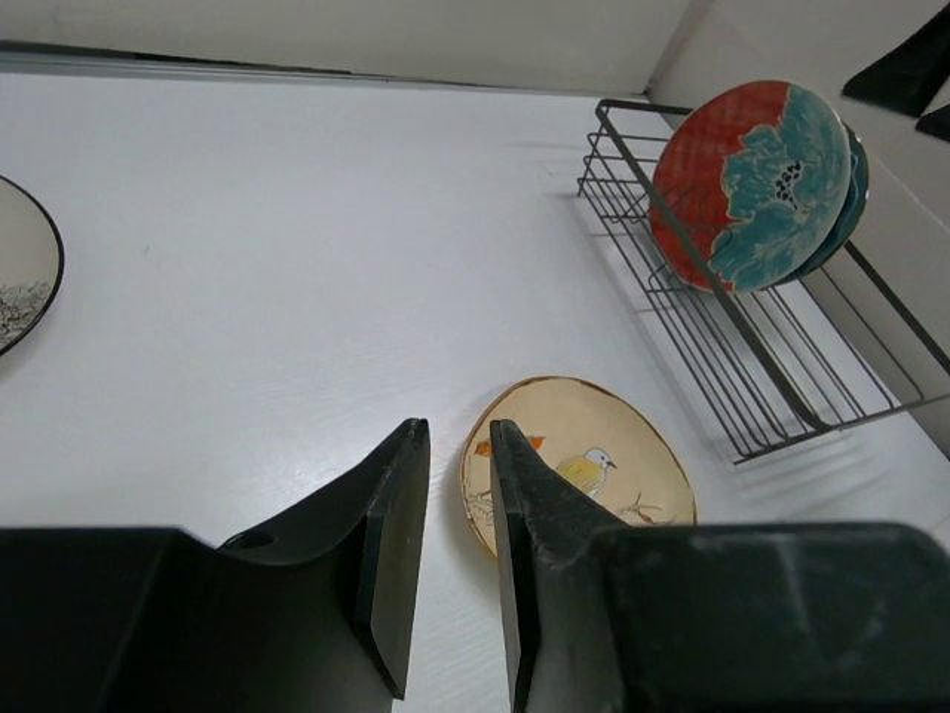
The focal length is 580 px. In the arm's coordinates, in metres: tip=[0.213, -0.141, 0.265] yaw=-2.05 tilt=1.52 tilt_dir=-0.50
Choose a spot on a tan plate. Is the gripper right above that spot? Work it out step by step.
Tan plate: at (588, 434)
Where the gripper would land: (327, 631)
Offset right in the image ~ 0.191 m
Offset up in the image ~ 0.164 m
Image right, in the arm's axes = (cos(yaw), sin(yaw)) = (cos(-2.05), sin(-2.05)) = (-0.461, -0.887)
Image up, in the arm's axes = (-sin(yaw), cos(yaw)) = (0.887, -0.461)
Move = offset right * image right + offset up * image up = 0.191 * (-0.461, -0.887) + 0.164 * (0.887, -0.461) = (0.057, -0.245) m
Goal = tip + move = (0.213, -0.141) + (0.057, -0.245) = (0.270, -0.386) m
Distance to move = sqrt(0.057**2 + (-0.245)**2) = 0.252 m
Lined up (within 0.02 m)? 0.252 >= 0.02, so no
